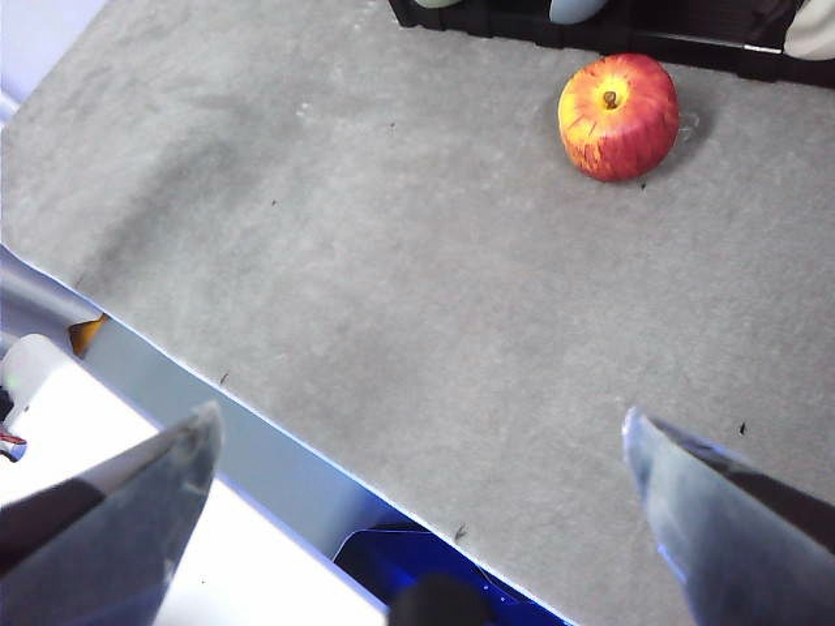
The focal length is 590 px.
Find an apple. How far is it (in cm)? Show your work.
Position in the image: (619, 103)
Endpoints: (618, 54), (618, 179)
Size in the image = 179 - 54 = 125 px
Actual size ≈ 7.3 cm
Distance from the camera = focal length × actual size / size in the image = 590 × 7.3 / 125 = 34.5 cm
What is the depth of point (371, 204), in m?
0.467
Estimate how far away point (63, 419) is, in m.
0.493
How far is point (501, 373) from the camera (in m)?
0.368
